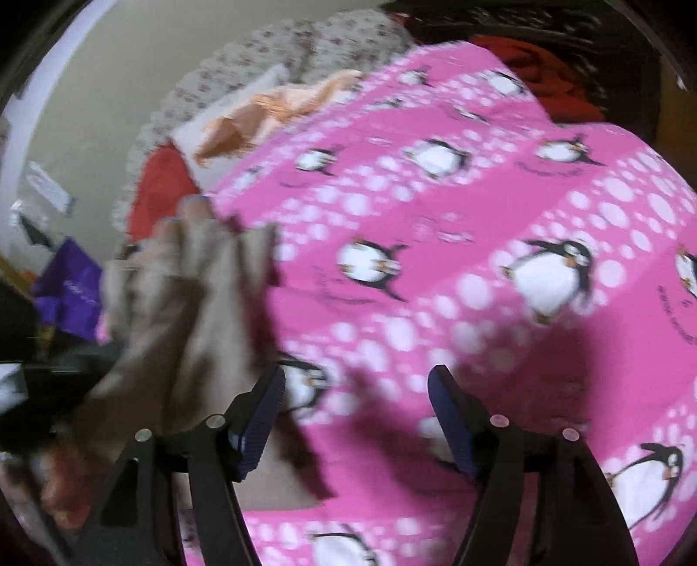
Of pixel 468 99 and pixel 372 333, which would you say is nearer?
pixel 372 333

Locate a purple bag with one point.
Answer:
[70,292]

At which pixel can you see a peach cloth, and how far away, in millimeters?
(270, 118), 486 millimeters

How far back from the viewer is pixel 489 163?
0.175 m

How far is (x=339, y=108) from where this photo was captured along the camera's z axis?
31.7 cm

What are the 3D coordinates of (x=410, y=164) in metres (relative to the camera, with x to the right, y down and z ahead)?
(0.047, -0.112, 0.201)

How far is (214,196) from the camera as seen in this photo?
35.6 cm

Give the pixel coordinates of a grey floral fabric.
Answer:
[305, 48]

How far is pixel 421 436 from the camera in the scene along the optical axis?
0.448 feet

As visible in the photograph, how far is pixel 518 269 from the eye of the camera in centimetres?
13.1

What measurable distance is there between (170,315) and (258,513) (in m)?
0.164

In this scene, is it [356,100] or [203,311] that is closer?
[203,311]

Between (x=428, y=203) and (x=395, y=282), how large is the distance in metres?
0.065

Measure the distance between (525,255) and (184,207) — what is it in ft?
0.966

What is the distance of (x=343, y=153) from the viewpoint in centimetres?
23.5

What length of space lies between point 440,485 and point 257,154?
44.0 centimetres

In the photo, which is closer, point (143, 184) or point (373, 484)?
point (373, 484)

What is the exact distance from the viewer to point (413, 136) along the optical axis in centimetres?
21.3

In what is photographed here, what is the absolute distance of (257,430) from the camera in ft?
0.260

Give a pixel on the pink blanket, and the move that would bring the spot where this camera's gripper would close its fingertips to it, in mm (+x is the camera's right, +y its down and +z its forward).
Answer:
(479, 218), offset (83, -90, 30)

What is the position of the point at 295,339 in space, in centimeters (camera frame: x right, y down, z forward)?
(-4.1, 2.9, 18.6)
